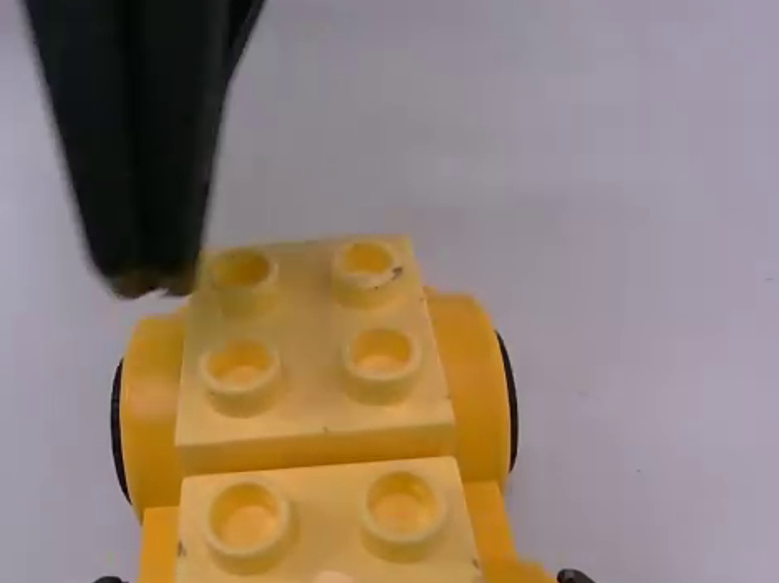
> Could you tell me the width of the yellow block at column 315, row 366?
3.1 cm.
